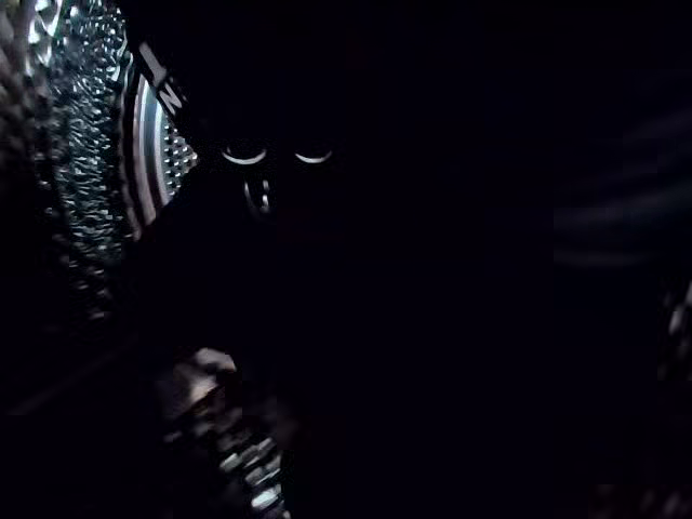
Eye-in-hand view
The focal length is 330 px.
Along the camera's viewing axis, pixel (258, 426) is 7.5 cm out.
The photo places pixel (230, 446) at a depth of 7.3 cm.
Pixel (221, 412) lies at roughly 7.7 cm from the camera.
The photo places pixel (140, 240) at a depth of 9.1 cm.
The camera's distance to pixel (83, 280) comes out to 8.0 cm.
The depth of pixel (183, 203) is 9.1 cm.
